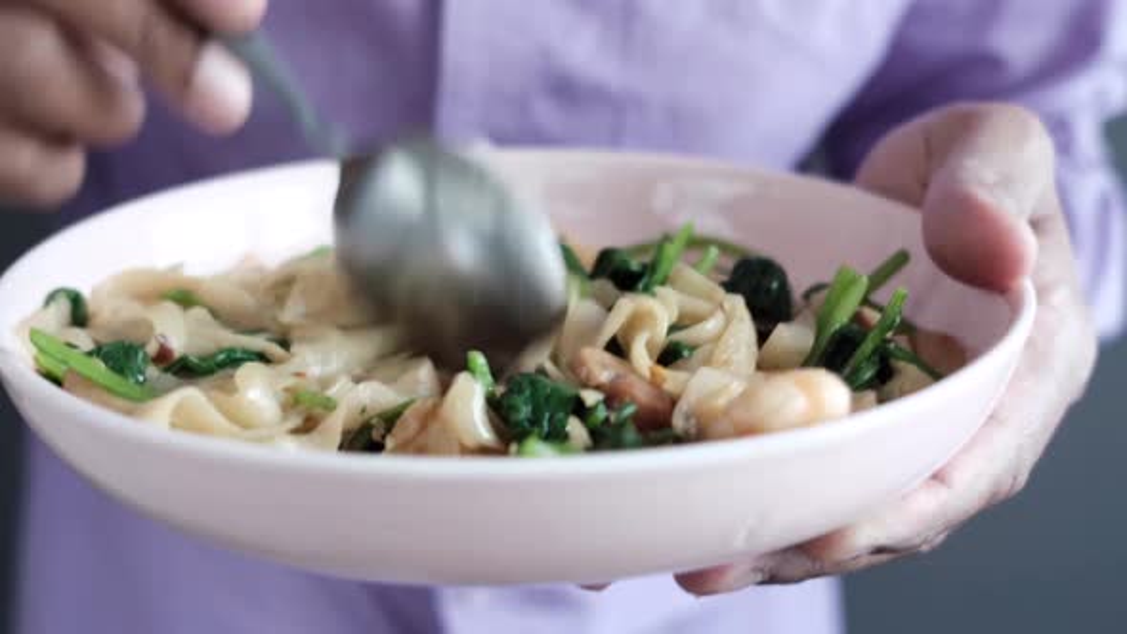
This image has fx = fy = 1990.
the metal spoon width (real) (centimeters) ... 3.9
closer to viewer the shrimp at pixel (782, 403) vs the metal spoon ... shrimp
